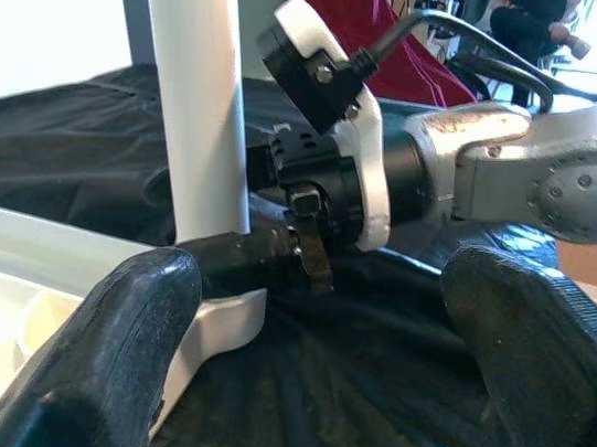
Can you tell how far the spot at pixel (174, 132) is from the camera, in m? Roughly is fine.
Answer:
0.21
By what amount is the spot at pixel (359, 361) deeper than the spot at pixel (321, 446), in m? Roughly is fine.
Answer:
0.04
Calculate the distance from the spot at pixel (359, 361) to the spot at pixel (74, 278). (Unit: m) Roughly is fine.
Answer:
0.16
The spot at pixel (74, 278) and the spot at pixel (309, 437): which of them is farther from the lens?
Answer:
spot at pixel (74, 278)
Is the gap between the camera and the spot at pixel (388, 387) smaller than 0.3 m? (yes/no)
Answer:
yes
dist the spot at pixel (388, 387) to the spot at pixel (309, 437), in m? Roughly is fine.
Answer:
0.05
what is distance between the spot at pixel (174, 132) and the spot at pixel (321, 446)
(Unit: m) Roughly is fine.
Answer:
0.15
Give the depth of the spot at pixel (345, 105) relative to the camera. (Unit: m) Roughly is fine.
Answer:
0.18
